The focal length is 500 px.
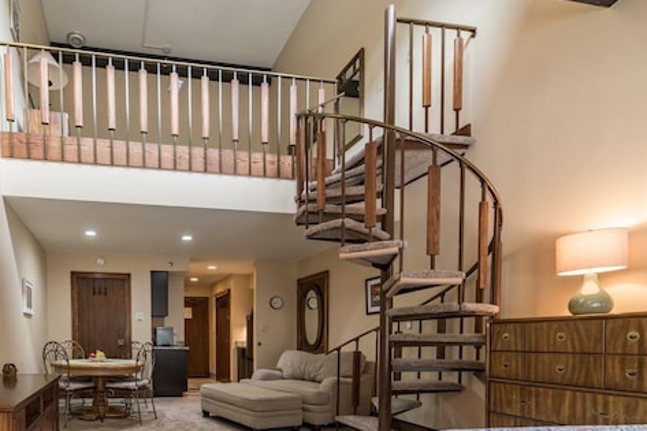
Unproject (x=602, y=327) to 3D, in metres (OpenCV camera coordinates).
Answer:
(1.32, 0.54, 2.42)

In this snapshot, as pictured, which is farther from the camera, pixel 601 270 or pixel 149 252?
pixel 149 252

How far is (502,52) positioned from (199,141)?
5686 millimetres

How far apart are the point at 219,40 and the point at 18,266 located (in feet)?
16.1

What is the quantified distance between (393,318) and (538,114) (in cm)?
181

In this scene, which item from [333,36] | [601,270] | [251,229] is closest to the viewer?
[601,270]

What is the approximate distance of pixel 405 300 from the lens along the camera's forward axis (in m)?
5.18

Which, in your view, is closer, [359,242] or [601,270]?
[601,270]

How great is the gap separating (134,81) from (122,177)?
4.82m

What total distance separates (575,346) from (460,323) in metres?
1.64

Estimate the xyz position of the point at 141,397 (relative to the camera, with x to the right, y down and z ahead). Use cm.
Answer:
(-269, 269, 706)

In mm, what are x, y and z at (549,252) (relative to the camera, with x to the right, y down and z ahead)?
(1504, 253, 3428)

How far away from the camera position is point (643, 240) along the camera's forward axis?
9.11 ft

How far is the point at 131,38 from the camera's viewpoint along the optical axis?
8045 millimetres

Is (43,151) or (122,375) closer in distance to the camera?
(43,151)

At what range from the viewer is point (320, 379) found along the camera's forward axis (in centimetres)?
591

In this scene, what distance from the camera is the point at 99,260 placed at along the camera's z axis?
7.57 meters

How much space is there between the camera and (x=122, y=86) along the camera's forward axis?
853cm

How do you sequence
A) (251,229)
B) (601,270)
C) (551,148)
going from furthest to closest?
(251,229)
(551,148)
(601,270)

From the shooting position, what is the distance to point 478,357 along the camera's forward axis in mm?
4130

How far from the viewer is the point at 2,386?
3.03 meters

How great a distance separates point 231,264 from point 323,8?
14.6 ft

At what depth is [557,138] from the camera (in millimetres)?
3458
